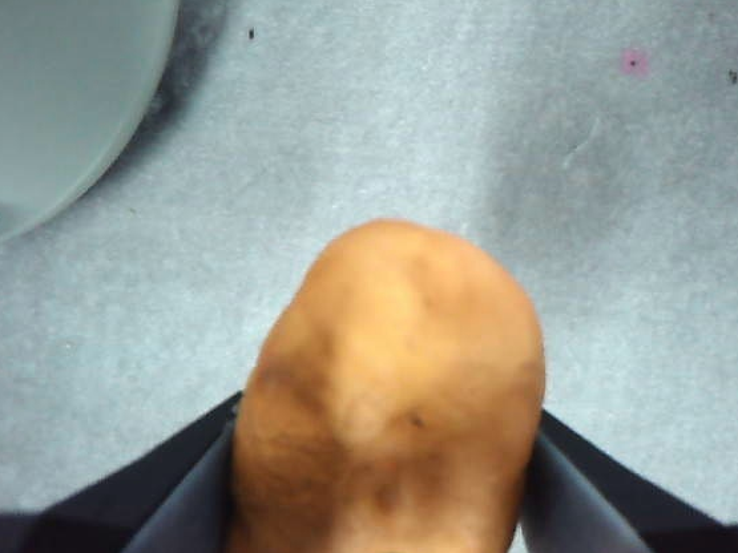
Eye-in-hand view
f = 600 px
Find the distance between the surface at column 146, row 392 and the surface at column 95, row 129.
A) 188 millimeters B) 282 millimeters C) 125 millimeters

C) 125 millimeters

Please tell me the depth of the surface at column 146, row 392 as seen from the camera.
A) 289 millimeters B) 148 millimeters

A) 289 millimeters

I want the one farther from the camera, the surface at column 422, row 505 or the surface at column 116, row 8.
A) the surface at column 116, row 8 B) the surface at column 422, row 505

A) the surface at column 116, row 8

